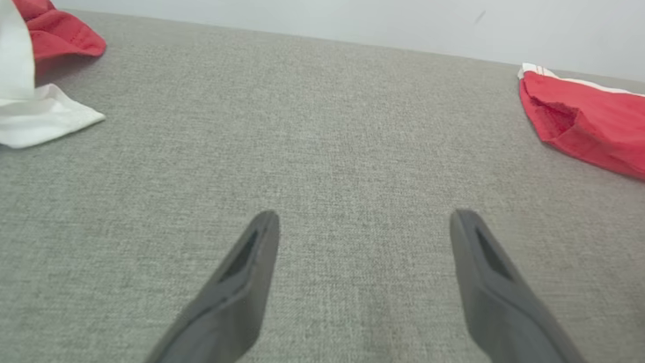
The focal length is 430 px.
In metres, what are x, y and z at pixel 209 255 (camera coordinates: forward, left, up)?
(0.165, 0.043, -0.029)

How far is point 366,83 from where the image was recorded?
0.969 feet

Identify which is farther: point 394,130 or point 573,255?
point 394,130

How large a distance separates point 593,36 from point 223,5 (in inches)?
18.75

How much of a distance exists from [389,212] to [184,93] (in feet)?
0.47

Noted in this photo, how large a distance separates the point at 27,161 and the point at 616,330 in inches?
10.31

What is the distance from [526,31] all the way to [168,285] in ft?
1.81

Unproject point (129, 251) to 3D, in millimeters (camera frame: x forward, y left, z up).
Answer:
(164, 72, -27)

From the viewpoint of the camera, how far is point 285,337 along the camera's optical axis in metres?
0.14

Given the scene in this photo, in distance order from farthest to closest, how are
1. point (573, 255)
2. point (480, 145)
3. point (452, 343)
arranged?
point (480, 145), point (573, 255), point (452, 343)

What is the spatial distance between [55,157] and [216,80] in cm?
10.6

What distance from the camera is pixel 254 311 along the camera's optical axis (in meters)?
0.09

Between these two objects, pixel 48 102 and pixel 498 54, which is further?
pixel 498 54

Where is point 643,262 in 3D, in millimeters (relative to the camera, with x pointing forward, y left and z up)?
(184, -153, -38)

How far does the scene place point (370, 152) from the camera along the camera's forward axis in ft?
0.74

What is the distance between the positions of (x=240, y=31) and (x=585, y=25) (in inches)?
17.79

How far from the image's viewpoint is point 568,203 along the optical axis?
0.687 feet

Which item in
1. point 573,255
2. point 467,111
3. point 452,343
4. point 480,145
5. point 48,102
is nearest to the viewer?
point 452,343

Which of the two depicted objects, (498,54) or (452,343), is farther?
(498,54)

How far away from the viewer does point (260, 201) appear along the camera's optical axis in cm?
18.9

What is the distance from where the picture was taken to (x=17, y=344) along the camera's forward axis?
0.13 m

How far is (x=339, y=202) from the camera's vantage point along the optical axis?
7.59 inches

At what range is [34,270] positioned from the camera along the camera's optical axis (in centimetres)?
15.4
